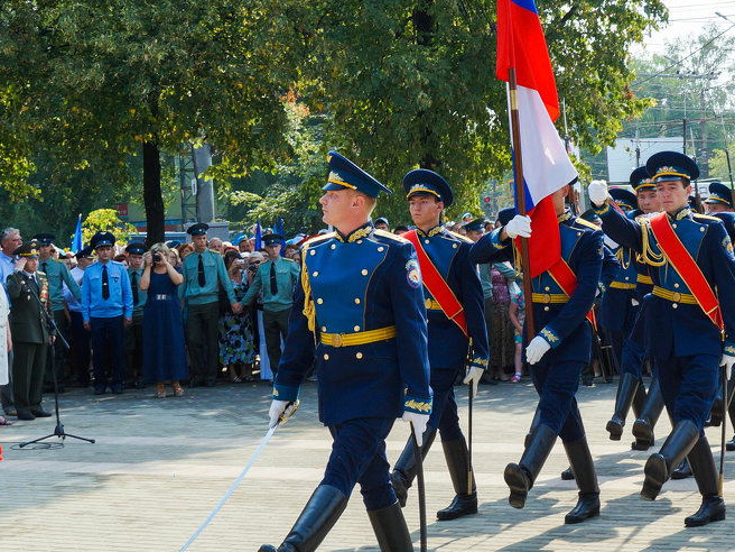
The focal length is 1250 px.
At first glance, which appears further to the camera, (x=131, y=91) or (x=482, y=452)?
(x=131, y=91)

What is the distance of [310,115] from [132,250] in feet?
28.3

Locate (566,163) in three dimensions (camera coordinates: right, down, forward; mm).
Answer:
(1224, -693, 7657)

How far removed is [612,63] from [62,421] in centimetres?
1245

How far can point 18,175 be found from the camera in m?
24.2

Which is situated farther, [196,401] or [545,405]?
[196,401]

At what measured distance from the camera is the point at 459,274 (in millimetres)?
7859

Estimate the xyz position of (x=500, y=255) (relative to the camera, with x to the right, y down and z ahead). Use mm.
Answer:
(855, -133, 8036)

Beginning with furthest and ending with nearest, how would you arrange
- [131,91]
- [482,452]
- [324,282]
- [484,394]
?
1. [131,91]
2. [484,394]
3. [482,452]
4. [324,282]

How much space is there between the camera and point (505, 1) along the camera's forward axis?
25.5 feet

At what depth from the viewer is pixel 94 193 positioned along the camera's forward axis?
28026 millimetres

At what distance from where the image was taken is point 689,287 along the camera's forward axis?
7374mm

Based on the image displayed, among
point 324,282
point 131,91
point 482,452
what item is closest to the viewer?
point 324,282

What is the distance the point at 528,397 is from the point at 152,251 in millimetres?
5626

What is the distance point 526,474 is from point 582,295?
1308 mm

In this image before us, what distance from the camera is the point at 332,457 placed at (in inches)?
222

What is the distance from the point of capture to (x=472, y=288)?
25.7ft

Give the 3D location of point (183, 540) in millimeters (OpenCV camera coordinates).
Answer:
(-1106, 1585, 7638)

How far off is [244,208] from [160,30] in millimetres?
36948

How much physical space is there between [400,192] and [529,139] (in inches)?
569

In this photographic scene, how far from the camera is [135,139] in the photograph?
861 inches

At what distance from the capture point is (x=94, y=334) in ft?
56.0
